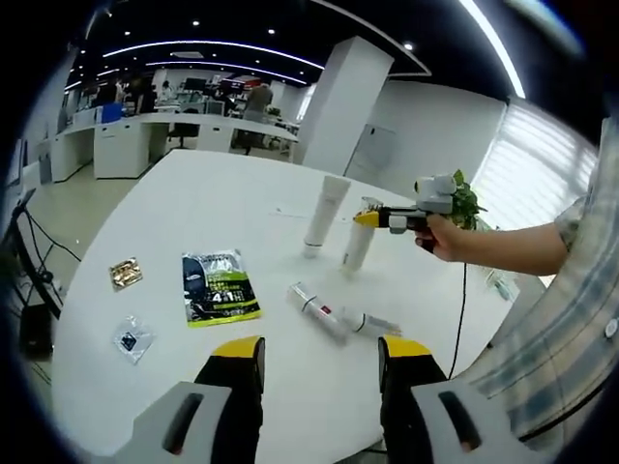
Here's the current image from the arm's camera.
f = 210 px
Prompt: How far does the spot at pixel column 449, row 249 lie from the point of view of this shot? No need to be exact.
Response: about 32 centimetres

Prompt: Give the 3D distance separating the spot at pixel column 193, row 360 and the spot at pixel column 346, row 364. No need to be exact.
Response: about 22 centimetres

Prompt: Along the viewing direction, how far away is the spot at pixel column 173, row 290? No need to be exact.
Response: about 26 centimetres

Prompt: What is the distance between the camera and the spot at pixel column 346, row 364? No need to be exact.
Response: about 27 centimetres

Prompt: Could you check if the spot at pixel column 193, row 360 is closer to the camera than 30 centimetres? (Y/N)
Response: Y

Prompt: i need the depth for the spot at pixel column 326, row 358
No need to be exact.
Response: about 27 centimetres

